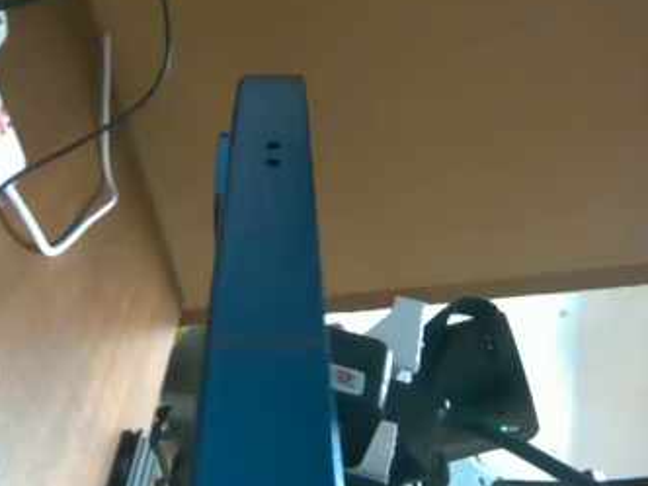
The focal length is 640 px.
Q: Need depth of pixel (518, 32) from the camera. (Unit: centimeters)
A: 82.0 cm.
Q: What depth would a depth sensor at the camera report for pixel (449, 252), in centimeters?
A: 99.1 cm.
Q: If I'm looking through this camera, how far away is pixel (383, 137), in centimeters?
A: 89.2 cm.
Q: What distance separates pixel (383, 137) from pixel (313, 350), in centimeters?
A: 82.4 cm.
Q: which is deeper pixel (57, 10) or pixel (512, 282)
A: Pixel (512, 282).
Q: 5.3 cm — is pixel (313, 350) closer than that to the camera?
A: No.
